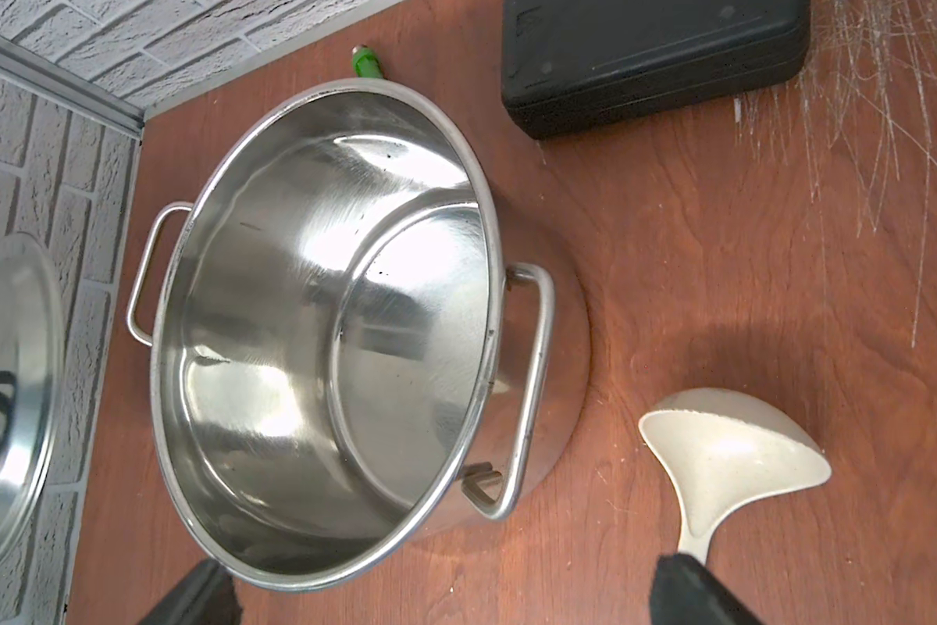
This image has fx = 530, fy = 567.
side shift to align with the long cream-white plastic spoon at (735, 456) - 0.15m right
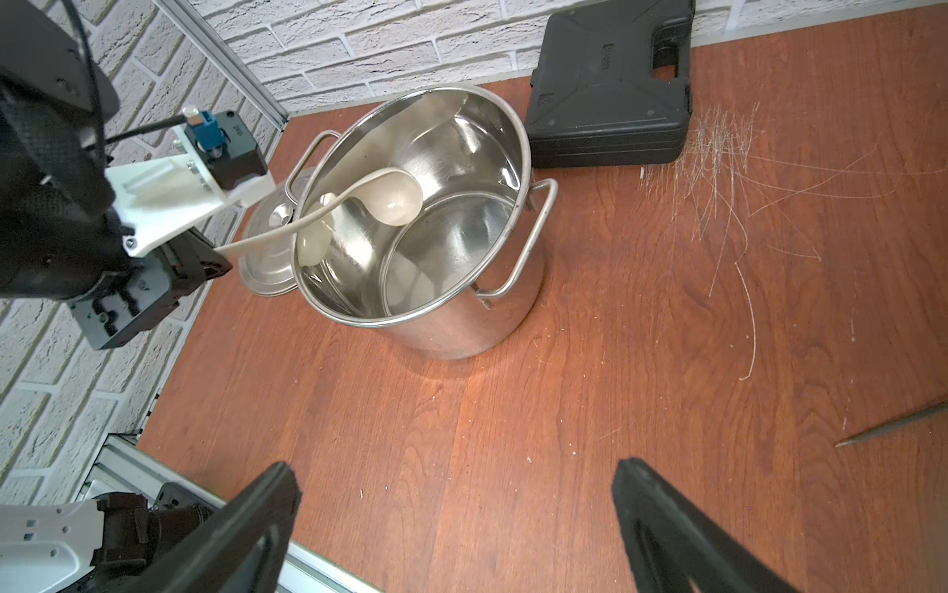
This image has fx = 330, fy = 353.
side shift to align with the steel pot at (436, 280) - 0.03m left
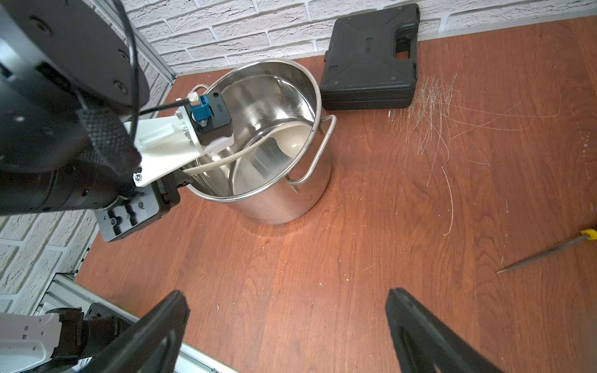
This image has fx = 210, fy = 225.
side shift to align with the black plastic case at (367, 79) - 0.16m right
